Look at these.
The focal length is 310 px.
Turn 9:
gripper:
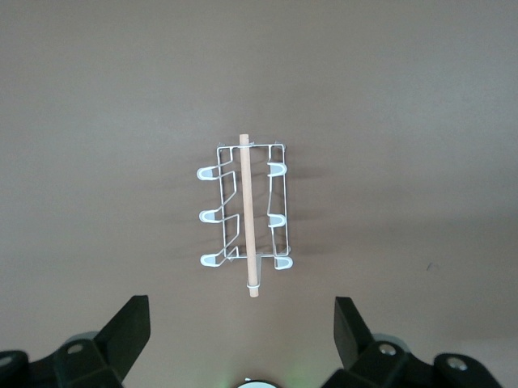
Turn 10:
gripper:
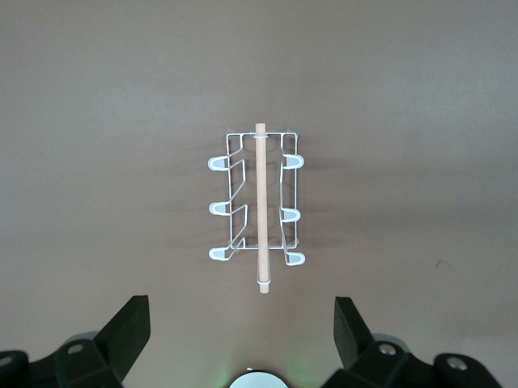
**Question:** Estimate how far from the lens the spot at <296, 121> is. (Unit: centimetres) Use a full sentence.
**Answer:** Along the camera's viewing axis, the spot at <296, 121> is 59 centimetres out.

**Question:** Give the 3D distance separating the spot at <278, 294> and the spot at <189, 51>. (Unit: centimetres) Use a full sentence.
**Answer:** The Euclidean distance from the spot at <278, 294> to the spot at <189, 51> measures 51 centimetres.

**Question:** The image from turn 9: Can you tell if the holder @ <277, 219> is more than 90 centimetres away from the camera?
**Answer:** No.

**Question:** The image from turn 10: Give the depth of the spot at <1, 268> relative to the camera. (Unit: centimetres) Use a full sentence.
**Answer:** The spot at <1, 268> has a depth from the camera of 66 centimetres.

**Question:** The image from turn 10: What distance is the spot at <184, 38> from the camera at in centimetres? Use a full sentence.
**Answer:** The spot at <184, 38> has a depth from the camera of 56 centimetres.

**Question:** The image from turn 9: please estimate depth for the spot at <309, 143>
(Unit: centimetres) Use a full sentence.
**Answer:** The camera sees the spot at <309, 143> at a depth of 62 centimetres.

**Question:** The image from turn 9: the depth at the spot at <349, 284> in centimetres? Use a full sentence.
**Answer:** The depth of the spot at <349, 284> is 66 centimetres.

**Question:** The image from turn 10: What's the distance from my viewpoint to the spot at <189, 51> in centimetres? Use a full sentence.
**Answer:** The spot at <189, 51> appears at a camera distance of 57 centimetres.

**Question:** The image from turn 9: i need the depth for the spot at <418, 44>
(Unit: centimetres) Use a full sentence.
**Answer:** The camera is separated from the spot at <418, 44> by 59 centimetres.

